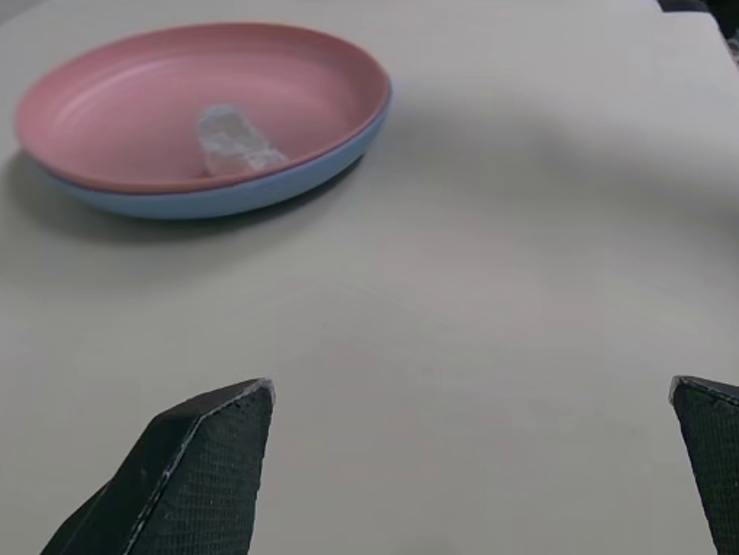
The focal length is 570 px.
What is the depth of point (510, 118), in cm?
33.7
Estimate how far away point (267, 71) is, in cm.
36.9
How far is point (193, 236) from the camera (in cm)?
26.6
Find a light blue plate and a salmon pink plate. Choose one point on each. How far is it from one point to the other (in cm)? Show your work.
Light blue plate: pixel (215, 198), depth ≈ 25.2 cm
Salmon pink plate: pixel (129, 99), depth ≈ 34.7 cm
Difference in the image plane ≈ 12.3 cm
Depth difference = 34.7 − 25.2 = 9.5 cm
Straight-line distance = √(difference in the image plane² + depth difference²) = √(12.3² + 9.5²) = 15.5 cm
